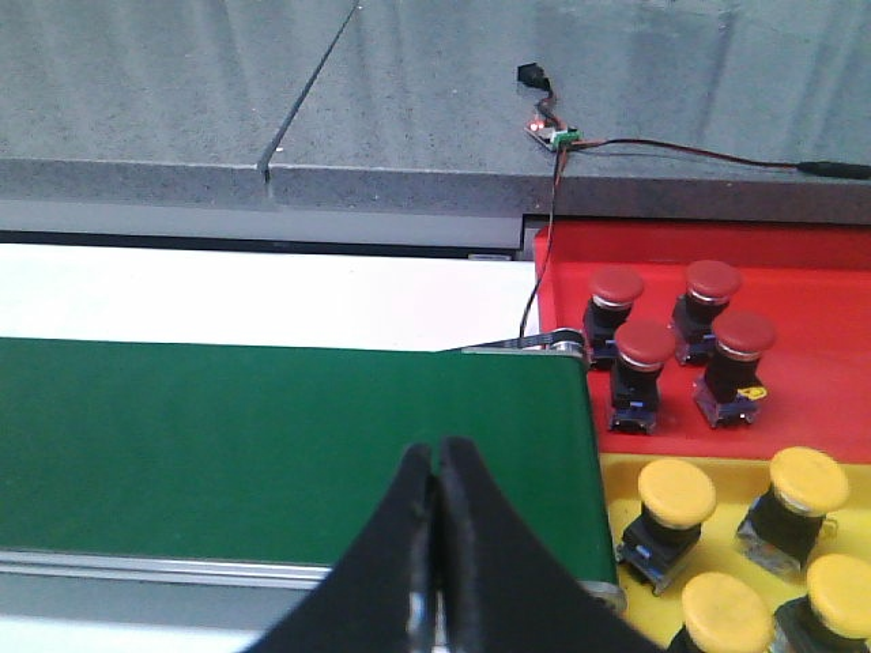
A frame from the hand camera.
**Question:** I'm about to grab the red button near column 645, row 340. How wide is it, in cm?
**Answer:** approximately 3.5 cm

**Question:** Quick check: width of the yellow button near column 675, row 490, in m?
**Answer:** approximately 0.037 m

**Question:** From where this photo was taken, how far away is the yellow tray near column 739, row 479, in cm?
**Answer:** approximately 40.7 cm

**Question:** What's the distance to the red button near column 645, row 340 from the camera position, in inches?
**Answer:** approximately 16.4 in

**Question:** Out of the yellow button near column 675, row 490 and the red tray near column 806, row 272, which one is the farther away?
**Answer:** the red tray

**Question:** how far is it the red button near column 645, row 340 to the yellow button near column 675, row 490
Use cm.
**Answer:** approximately 10.8 cm

